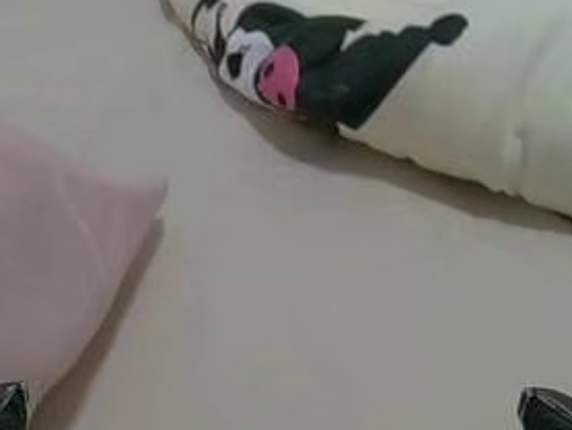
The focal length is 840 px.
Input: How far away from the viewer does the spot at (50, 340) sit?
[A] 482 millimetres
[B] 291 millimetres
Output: B
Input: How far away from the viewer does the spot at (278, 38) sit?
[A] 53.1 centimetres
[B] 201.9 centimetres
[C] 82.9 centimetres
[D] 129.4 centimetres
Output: A
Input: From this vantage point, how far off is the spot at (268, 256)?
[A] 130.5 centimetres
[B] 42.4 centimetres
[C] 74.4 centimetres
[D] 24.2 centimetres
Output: B
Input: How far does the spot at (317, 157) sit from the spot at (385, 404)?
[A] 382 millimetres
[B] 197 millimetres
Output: B
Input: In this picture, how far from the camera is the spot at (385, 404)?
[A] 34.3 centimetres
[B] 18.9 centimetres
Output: A
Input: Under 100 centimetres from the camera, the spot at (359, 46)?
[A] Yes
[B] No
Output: A
